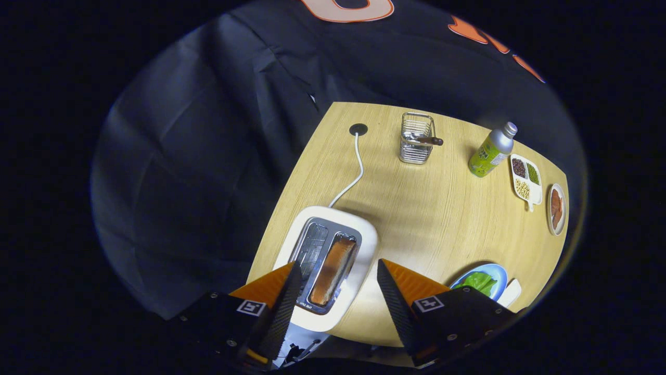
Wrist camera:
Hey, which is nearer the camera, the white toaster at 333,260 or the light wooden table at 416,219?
The white toaster
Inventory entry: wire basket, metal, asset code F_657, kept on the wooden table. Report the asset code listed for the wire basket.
F_657
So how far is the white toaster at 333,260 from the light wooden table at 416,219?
About 24.0 cm
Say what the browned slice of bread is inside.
A slot of the toaster
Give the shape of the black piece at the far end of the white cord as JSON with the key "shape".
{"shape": "round"}
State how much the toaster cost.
The photo doesn't show what the toaster cost, so I can't tell.
